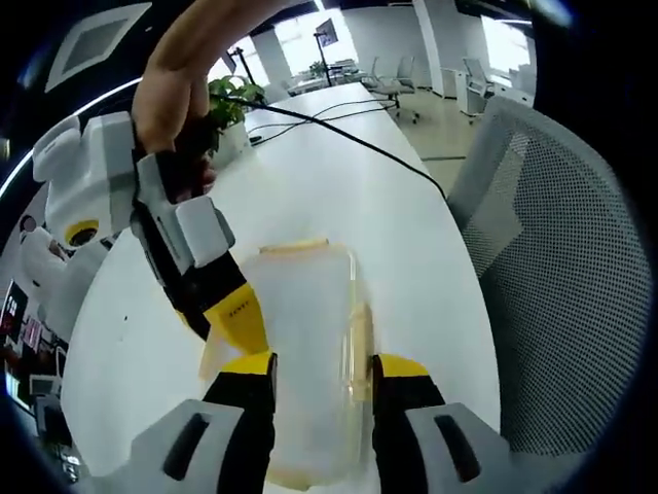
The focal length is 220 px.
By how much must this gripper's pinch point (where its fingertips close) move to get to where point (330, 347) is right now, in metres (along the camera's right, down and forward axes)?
(0.007, 0.036, 0.066)

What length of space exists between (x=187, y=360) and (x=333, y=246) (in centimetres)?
24.0

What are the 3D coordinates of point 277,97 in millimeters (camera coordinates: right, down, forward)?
(-1087, -3532, 3887)

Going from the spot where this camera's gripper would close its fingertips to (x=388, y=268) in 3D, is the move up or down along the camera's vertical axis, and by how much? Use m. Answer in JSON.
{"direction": "up", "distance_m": 0.036}

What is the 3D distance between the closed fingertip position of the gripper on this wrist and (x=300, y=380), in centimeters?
8.4

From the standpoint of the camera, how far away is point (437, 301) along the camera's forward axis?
0.624ft

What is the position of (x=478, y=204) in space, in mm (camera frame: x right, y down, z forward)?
(202, -66, 230)

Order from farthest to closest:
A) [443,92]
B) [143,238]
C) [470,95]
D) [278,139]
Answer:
[443,92] → [470,95] → [278,139] → [143,238]

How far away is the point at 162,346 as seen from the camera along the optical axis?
0.23 meters

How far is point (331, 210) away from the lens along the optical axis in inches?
12.43

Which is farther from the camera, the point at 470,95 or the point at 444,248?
the point at 470,95

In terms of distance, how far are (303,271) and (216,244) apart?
0.547 feet

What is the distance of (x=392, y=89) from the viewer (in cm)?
207.8

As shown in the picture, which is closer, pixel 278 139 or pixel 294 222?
pixel 294 222

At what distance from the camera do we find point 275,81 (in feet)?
11.87

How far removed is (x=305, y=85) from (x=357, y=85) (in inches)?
78.68

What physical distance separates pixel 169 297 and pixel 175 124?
0.13 metres

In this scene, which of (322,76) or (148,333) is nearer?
(148,333)

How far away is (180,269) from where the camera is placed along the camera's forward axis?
0.304 ft

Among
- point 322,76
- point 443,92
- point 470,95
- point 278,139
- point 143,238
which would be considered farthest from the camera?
point 443,92

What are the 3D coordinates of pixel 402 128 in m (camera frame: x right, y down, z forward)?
(1.014, -1.658, 2.389)

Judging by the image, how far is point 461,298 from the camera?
18.3 cm

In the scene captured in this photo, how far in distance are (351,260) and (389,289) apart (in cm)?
5.8

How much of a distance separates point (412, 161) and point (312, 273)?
28.6 cm

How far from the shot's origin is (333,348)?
18.9 centimetres

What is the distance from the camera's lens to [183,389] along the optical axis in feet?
0.60

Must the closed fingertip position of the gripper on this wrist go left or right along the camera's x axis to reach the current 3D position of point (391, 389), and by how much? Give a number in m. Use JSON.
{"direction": "right", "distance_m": 0.030}
